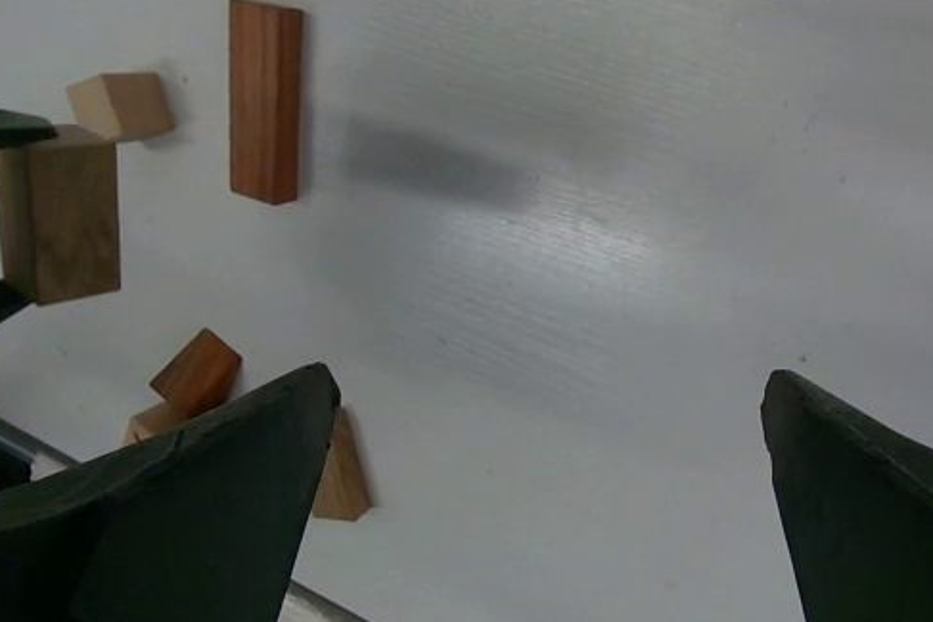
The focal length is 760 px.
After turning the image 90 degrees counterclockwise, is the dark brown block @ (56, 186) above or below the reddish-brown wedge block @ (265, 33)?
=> Below
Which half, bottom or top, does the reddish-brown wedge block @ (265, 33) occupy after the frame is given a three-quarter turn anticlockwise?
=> Top
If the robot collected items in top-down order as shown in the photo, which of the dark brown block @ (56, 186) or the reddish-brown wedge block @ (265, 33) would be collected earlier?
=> The reddish-brown wedge block
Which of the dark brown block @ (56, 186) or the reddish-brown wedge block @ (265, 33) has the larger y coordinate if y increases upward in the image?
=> The reddish-brown wedge block
